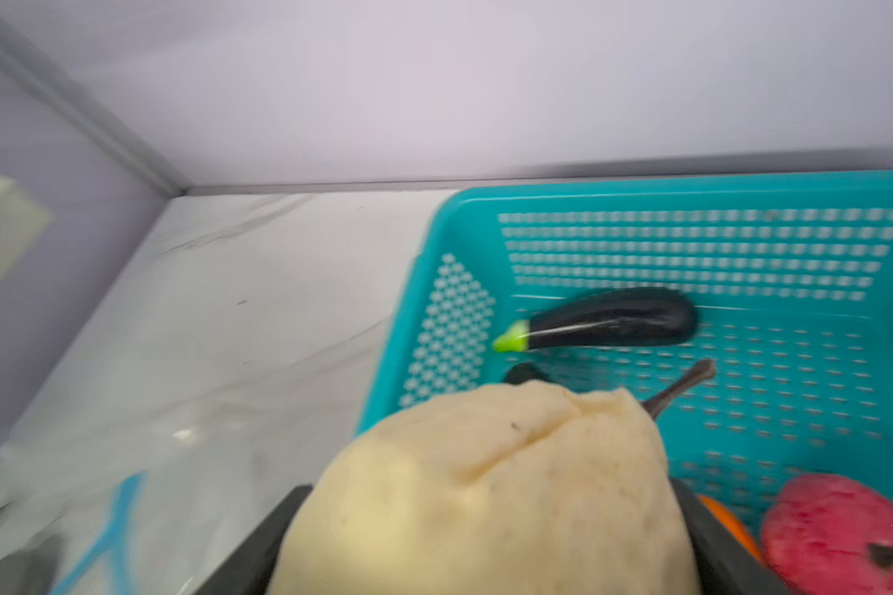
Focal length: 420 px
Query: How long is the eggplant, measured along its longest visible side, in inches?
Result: 5.4 inches
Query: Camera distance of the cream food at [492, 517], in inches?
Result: 2.5 inches
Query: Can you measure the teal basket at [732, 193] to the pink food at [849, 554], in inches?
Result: 7.3 inches
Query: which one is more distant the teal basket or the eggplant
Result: The eggplant
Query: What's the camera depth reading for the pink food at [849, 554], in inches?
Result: 7.8 inches
